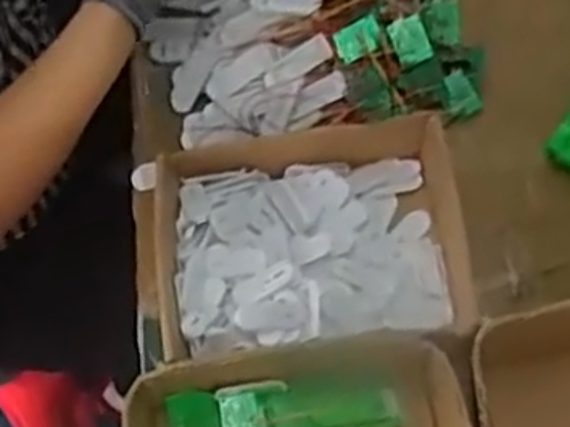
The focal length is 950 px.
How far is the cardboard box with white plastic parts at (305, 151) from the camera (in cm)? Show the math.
Opposite edges: (153, 252), (464, 219)
Actual span ≈ 23.3 cm
Apparent span = √((464 - 153)² + (252 - 219)²) = 313 px
Distance from the camera = focal length · actual span / apparent span = 950 · 23.3 / 313 = 70.7 cm
